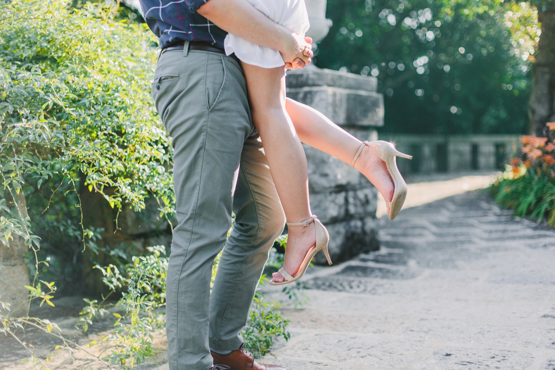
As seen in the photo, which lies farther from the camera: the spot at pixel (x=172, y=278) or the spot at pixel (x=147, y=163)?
The spot at pixel (x=147, y=163)

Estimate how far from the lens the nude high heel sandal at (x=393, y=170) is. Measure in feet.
~7 ft

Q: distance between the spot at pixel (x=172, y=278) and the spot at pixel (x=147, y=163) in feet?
~2 ft

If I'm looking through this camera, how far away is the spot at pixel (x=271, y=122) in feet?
~6 ft

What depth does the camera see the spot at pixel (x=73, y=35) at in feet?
~8 ft

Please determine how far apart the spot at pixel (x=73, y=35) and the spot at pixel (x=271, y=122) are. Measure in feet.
~3 ft

